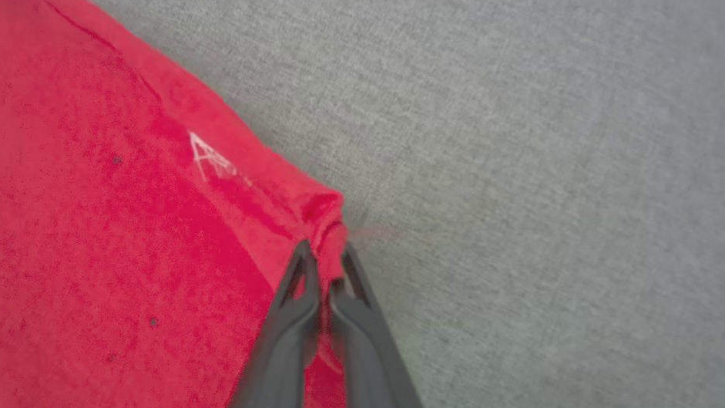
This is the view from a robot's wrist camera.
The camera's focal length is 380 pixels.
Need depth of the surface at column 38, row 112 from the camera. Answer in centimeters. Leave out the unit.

13.3

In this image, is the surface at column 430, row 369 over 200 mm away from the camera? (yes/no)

No

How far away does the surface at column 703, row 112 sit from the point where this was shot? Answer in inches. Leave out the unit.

6.7

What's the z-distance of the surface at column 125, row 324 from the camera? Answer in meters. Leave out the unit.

0.124

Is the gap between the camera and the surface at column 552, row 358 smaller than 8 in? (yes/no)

Yes

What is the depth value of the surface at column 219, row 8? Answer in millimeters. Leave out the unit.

152

